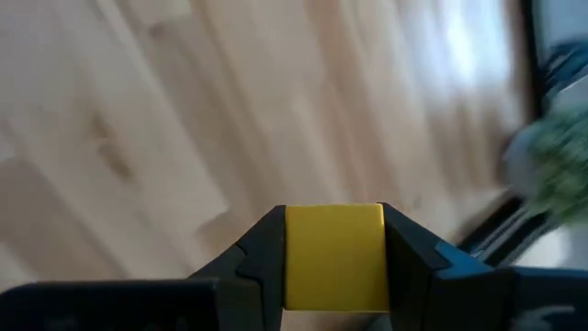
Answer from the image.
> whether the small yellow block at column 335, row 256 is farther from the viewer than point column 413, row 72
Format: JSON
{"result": false}
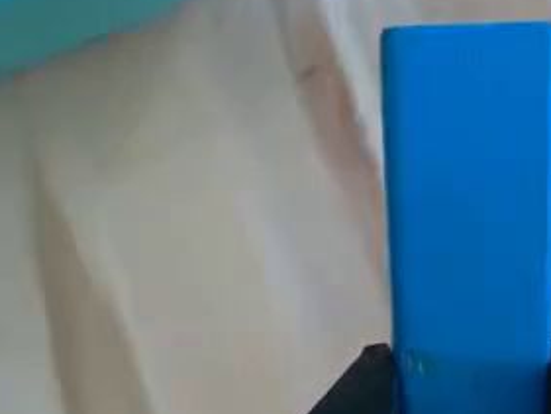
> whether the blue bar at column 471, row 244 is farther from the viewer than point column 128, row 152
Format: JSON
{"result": false}
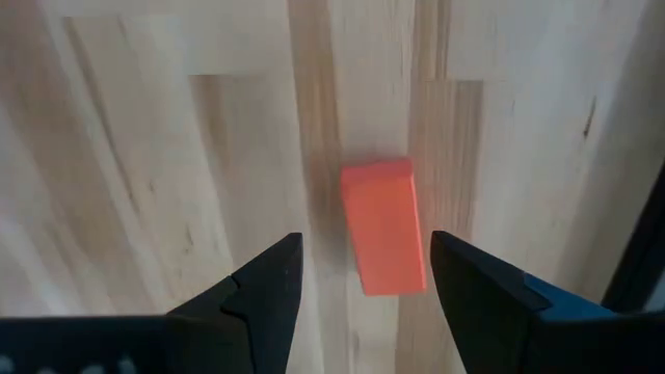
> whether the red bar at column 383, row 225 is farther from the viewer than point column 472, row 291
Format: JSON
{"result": true}
